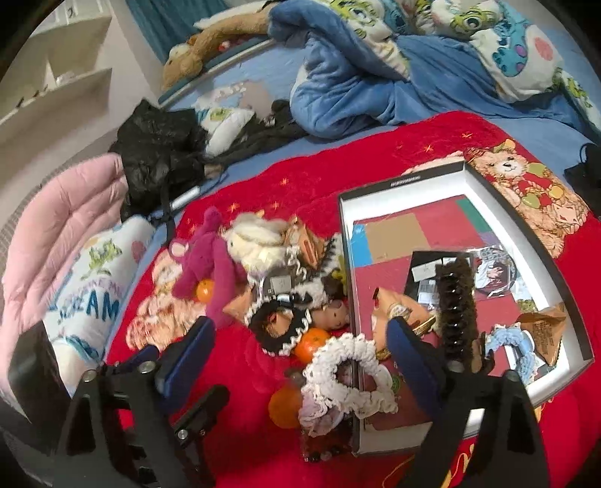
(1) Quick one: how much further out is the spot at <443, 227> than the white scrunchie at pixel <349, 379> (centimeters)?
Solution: 8.9
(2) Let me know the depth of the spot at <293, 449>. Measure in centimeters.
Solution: 14.9
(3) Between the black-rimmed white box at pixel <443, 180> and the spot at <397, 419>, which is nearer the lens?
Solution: spot at <397, 419>
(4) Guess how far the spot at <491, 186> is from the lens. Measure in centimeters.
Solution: 21.0
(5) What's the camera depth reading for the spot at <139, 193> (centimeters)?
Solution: 71.5
